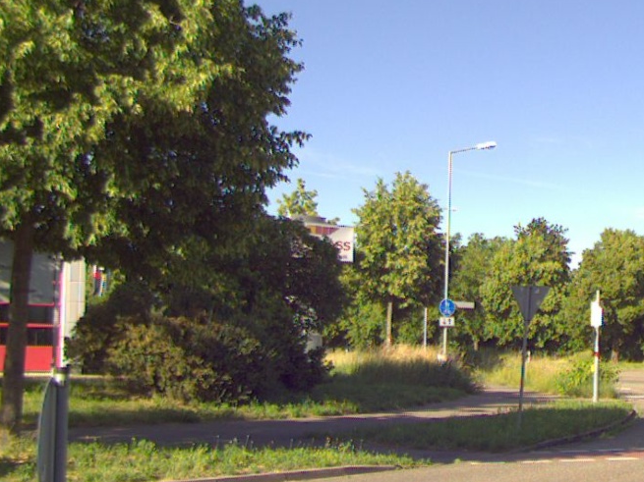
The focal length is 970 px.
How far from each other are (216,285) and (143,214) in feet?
30.5

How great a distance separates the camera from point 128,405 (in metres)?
18.4

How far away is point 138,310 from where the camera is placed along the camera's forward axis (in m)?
21.6

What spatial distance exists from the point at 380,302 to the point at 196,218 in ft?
99.7

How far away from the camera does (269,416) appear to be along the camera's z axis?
1853cm

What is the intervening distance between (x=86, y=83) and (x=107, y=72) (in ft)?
1.42

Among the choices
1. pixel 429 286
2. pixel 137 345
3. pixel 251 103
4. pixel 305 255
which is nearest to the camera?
pixel 251 103

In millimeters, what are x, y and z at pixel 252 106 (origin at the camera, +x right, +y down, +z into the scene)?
(-759, -1472, 11487)

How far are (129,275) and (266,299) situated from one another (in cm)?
990

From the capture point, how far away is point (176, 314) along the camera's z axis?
20.5m

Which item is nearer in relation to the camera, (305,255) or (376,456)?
(376,456)

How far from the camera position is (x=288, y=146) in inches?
453

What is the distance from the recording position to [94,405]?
18.0 meters

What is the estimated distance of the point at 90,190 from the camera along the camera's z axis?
37.1 ft

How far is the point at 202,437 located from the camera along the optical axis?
13708 mm

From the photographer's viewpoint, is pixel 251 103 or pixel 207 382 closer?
pixel 251 103

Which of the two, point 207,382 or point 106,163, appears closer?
point 106,163

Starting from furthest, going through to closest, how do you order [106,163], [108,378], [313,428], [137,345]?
[108,378]
[137,345]
[313,428]
[106,163]

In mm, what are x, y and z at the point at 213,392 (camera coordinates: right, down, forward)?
(-2187, 3008, 20290)

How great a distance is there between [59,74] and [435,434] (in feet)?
29.6

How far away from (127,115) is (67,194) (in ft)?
7.17

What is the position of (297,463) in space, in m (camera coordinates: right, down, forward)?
(-0.30, 2.73, 12.30)

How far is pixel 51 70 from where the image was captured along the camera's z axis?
33.1 ft
